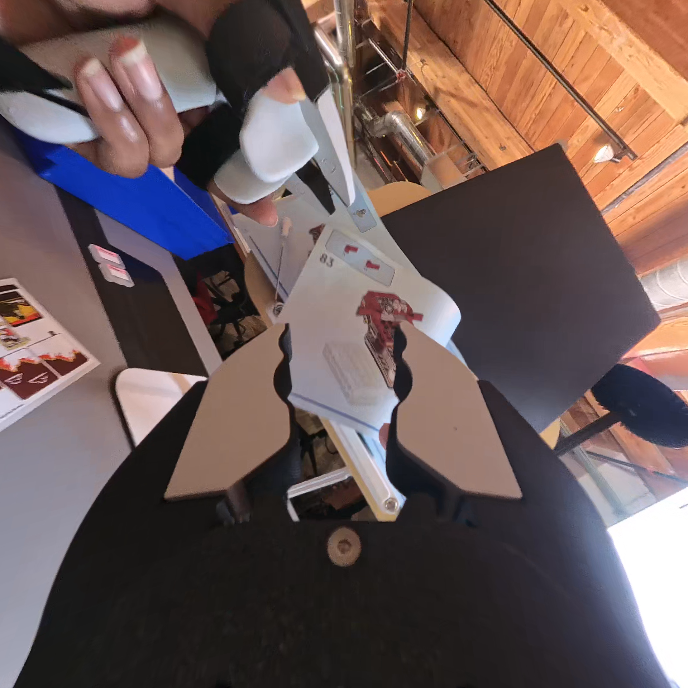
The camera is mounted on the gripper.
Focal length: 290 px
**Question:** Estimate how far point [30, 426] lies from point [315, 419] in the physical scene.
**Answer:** 3.378m

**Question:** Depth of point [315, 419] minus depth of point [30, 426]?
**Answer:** 3.266m

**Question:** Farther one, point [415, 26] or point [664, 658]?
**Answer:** Point [415, 26]

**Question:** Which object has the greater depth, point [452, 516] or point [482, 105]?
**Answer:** Point [482, 105]

